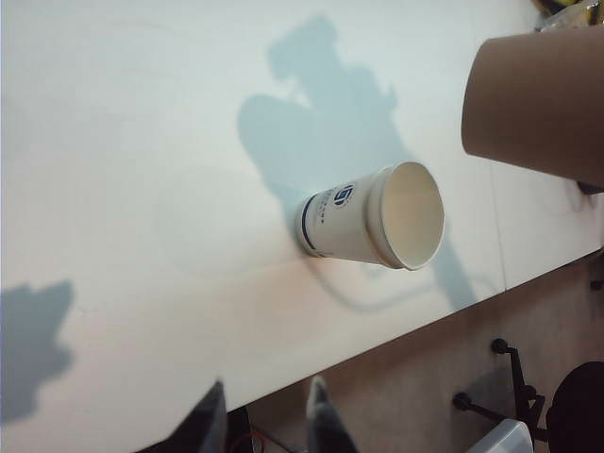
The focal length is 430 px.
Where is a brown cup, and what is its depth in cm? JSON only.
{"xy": [538, 105], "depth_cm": 16.9}
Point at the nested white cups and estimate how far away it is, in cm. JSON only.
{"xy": [373, 227], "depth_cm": 28.1}
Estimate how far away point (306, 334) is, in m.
0.351
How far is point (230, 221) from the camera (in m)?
0.312
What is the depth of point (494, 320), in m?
2.028
